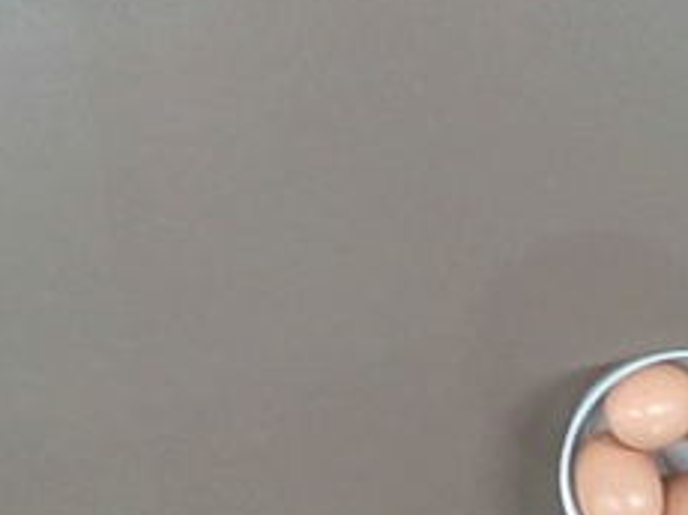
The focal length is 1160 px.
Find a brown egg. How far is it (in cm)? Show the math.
Position in the image: (614, 480)
Opposite edges: (575, 491), (662, 491)
Size in pixels = 662 - 575 = 87 px
True size ≈ 4.0 cm
Distance from the camera = focal length * true size / size in pixels = 1160 * 4.0 / 87 = 53.3 cm
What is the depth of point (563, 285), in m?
0.582
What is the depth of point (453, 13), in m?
0.565
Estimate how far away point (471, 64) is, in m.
0.568
